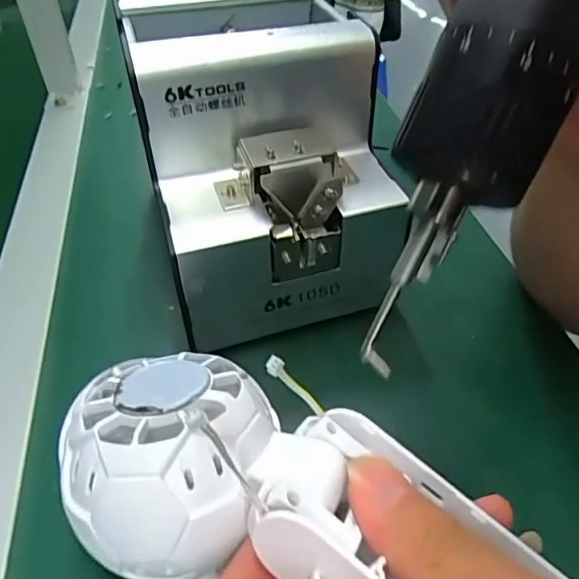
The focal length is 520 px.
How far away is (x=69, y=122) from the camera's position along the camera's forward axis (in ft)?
1.68

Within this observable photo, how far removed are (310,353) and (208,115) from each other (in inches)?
5.63

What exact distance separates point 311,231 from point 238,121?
0.07 m

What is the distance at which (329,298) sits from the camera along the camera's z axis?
29.6 centimetres

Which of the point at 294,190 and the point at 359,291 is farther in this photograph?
the point at 359,291

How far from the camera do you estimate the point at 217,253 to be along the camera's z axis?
24.7 cm

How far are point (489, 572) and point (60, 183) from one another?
544 mm

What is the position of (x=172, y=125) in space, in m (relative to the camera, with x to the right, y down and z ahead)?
(-0.057, -0.081, 0.252)

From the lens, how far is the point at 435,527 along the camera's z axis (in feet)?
0.43

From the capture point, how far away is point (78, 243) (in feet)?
1.73

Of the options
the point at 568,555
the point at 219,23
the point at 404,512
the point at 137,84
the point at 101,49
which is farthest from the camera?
the point at 101,49

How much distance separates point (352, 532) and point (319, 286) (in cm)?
16.3

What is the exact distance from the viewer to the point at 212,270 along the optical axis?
9.99 inches

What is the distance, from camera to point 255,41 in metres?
0.25

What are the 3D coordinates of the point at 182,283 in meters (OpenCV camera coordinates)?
(-0.051, -0.003, 0.254)

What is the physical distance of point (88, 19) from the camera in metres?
1.05

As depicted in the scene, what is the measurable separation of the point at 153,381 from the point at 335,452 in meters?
0.06

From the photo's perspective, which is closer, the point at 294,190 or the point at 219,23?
the point at 294,190

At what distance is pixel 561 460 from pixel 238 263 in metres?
0.20

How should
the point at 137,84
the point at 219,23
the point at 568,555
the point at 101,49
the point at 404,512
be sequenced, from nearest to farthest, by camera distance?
the point at 404,512, the point at 137,84, the point at 568,555, the point at 219,23, the point at 101,49

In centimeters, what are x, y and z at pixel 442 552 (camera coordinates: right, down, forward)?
(3.6, 6.1, 12.6)

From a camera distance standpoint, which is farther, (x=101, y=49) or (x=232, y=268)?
(x=101, y=49)

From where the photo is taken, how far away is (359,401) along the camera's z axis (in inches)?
12.09
